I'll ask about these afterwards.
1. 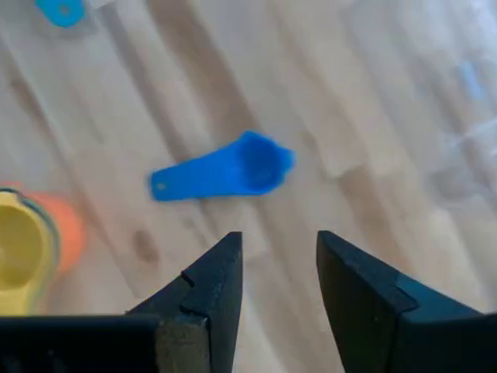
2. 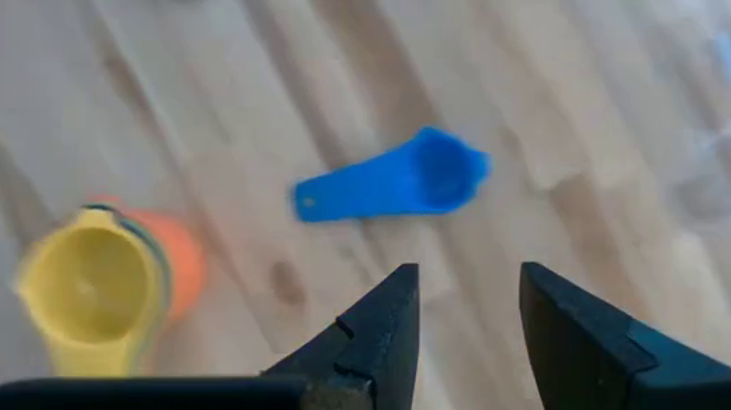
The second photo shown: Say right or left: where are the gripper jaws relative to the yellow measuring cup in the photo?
right

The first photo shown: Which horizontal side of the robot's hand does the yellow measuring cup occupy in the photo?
left

